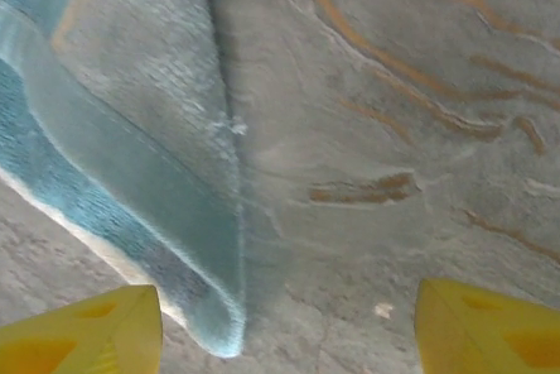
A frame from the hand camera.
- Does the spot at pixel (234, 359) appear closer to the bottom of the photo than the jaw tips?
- Yes.
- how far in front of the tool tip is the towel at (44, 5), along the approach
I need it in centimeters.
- Approx. 5.5 centimeters.
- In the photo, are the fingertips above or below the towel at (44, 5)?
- Below.
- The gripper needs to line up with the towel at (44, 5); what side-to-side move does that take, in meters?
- 0.061 meters to the left.
